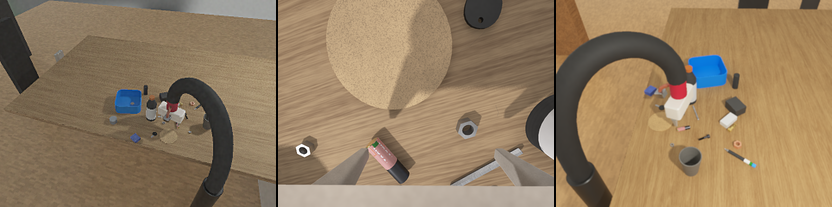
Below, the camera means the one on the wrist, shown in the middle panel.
Along the gripper's pointing direction, the nut near 468,132 lies ahead of the fingertips by 0.02 m.
For the fingertips to be even with the coaster near 389,49, the arm must advance 0.02 m.
To bring the tool in line with the battery near 388,160, nudge it left.
The lateral offset of the nut near 468,132 from the gripper fingertips is 0.04 m right.
The gap between the jaw tips and the driver bit near 483,170 is about 0.07 m.
The photo places the battery near 388,160 at a depth of 0.13 m.
In the gripper's camera frame, the direction toward the battery near 388,160 is down.
